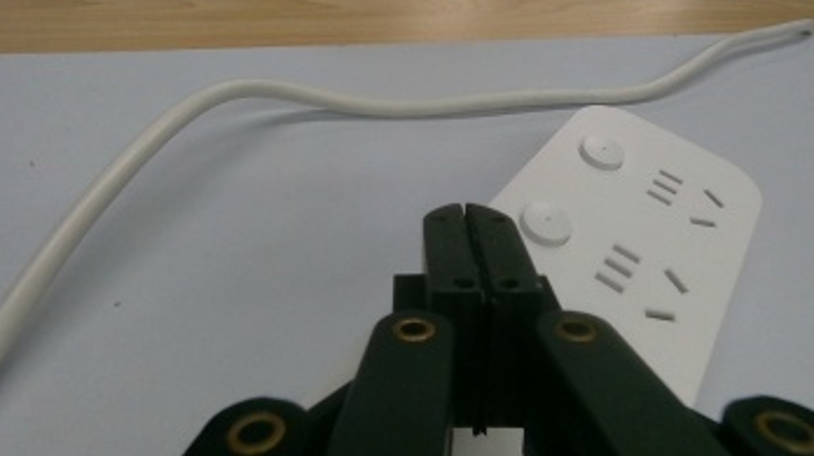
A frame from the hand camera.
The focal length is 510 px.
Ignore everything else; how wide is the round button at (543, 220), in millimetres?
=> 14 millimetres
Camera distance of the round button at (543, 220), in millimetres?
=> 142 millimetres
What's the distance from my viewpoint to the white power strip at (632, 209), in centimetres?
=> 15.3 centimetres
